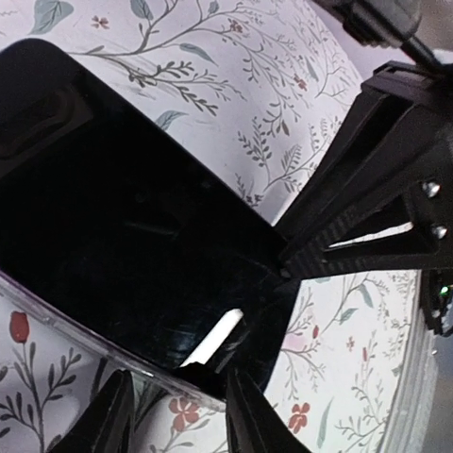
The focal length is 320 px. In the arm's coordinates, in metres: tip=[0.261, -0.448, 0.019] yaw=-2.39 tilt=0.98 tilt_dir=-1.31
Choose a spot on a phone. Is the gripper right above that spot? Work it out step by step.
Phone: pixel (74, 207)
Spot straight below the gripper: (180, 384)
Offset right in the picture ≈ -0.040 m
Offset up in the picture ≈ 0.050 m
Picture right, in the arm's axes = (cos(yaw), sin(yaw)) = (cos(-2.39), sin(-2.39)) = (-0.731, -0.683)
Picture up, in the arm's axes = (-sin(yaw), cos(yaw)) = (0.683, -0.731)
Move = offset right · picture right + offset up · picture up = -0.040 · (-0.731, -0.683) + 0.050 · (0.683, -0.731) = (0.063, -0.009) m
Target = tip + move = (0.261, -0.448) + (0.063, -0.009) = (0.324, -0.457) m
Distance to move = √(0.063² + (-0.009)²) = 0.064 m
Lined up (within 0.02 m)? 0.064 ≥ 0.02, so no
